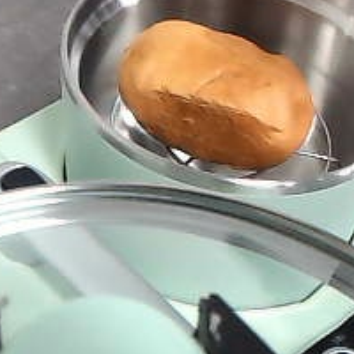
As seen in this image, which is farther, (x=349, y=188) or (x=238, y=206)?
(x=349, y=188)

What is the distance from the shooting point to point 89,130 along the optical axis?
33.1 centimetres

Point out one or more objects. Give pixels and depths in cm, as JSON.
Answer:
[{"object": "potato", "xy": [214, 92], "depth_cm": 35.2}]

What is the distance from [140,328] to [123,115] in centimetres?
27.8

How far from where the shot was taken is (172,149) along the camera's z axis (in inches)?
14.71

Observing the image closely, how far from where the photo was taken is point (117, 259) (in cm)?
32.0

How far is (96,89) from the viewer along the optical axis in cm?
37.2

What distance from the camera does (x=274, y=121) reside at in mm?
354

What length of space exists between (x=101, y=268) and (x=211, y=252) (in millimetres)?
57

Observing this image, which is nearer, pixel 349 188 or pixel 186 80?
pixel 349 188

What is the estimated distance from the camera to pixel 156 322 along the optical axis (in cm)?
10.3

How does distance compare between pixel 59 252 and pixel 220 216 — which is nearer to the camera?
pixel 220 216

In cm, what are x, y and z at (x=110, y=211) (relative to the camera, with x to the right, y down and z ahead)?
(-1.4, 0.7, 17.1)

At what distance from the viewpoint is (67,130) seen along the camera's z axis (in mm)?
357

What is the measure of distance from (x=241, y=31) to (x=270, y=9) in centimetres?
1.8

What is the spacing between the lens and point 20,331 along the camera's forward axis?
101 millimetres

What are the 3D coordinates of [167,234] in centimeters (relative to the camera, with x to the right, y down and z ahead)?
(-0.4, 2.4, 33.8)

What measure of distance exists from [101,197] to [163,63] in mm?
196
